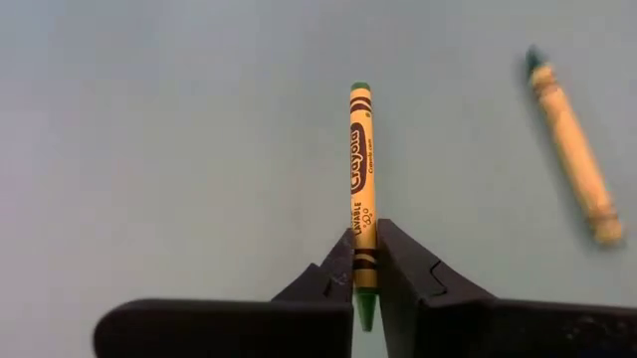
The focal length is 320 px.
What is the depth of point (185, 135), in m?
0.181
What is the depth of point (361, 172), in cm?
10.6
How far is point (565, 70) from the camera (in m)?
0.152
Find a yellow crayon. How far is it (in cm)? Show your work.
Position in the image: (569, 138)
Opposite edges: (530, 49), (613, 242)
Span in the image = √((613 - 530)² + (242 - 49)²) = 210 px
Real span ≈ 9.6 cm
Distance from the camera = focal length · real span / span in the image = 320 · 9.6 / 210 = 14.6 cm
